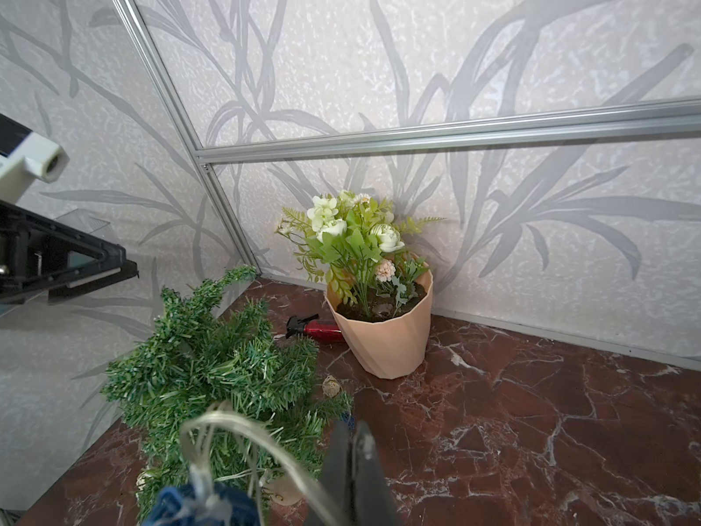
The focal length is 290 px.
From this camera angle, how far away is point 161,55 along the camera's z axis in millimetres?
698

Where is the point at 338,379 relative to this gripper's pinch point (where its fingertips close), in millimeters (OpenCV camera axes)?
(-25, 179, 528)

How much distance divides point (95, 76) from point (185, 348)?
2.199ft

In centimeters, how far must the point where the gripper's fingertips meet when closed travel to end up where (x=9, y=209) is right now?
27.5

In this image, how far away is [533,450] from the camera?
1.490 ft

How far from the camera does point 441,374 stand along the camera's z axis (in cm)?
58.1

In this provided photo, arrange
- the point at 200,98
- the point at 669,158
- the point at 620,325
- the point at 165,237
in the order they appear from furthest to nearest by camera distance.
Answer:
the point at 165,237
the point at 200,98
the point at 620,325
the point at 669,158

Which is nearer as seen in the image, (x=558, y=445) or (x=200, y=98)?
(x=558, y=445)

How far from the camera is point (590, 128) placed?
0.388 metres

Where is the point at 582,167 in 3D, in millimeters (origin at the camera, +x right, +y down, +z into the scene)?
(349, -134, 449)

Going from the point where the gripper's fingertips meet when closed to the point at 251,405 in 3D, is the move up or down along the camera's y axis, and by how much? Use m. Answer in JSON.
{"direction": "down", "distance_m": 0.084}

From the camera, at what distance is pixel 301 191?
2.443 ft

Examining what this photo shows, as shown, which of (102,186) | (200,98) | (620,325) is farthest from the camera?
(200,98)

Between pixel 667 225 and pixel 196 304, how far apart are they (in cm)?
64.8

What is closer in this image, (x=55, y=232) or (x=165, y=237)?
(x=55, y=232)

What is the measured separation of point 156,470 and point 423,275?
47.2 cm

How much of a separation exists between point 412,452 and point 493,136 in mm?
486

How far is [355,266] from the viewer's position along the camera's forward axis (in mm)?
530

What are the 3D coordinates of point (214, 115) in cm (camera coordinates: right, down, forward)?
(-33.8, -34.0, 73.0)

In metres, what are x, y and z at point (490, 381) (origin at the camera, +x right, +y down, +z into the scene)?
(0.260, 0.206, 0.549)

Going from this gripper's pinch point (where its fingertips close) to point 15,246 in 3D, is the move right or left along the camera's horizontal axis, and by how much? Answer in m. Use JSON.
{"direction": "left", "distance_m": 0.237}

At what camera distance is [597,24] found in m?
0.361

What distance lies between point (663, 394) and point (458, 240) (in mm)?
392

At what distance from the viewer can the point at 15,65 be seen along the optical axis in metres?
0.532

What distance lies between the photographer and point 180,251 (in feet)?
2.712

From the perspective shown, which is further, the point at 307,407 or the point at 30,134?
the point at 307,407

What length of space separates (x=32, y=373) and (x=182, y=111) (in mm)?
639
